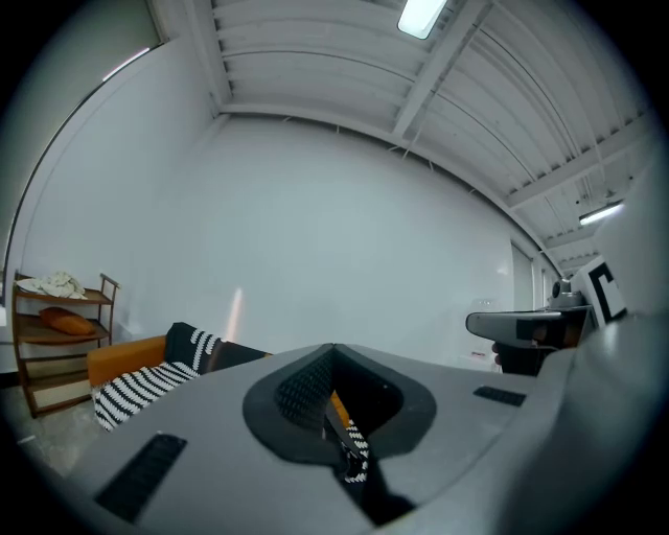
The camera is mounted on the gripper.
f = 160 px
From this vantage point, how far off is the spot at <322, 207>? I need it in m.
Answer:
1.168 meters
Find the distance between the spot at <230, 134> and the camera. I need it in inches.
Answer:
45.7 inches
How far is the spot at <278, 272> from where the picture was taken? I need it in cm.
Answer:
102.4 centimeters
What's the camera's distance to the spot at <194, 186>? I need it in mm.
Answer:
1010 millimeters
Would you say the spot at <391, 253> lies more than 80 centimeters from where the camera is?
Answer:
yep
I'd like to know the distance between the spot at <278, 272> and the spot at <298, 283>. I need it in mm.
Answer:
154 millimeters
